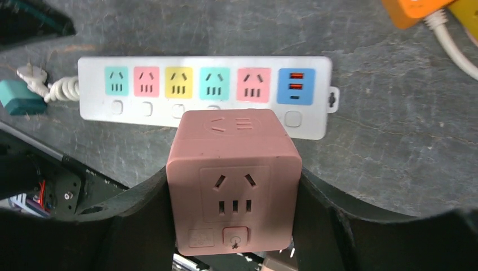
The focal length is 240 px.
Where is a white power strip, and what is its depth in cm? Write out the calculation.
Location: (140, 90)
Edge pixels: (80, 97), (339, 97)
Size in the image = 339 - 80 = 259 px
Physical size ≈ 30.8 cm
Depth = focal length × physical size / size in the image = 240 × 30.8 / 259 = 28.5 cm
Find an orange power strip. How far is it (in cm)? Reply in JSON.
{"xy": [407, 11], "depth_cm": 20.1}
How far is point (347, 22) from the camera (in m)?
0.240
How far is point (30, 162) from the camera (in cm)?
36.4
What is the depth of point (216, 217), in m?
0.113
